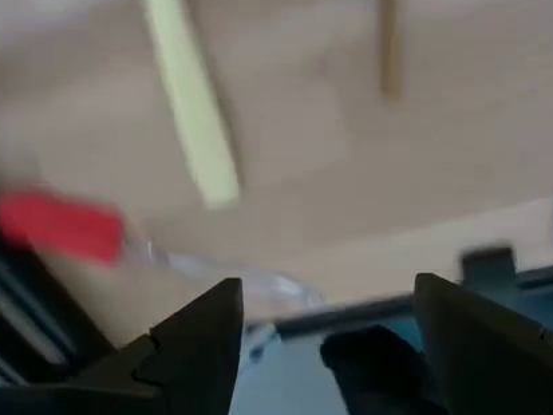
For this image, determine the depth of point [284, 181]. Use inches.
Around 8 in.
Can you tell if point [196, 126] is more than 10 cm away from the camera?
Yes.
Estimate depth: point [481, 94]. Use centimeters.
Around 17 cm.
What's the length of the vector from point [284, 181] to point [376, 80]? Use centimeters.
Around 6 cm.
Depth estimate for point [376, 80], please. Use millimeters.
Around 175 mm.
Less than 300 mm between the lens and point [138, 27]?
Yes.
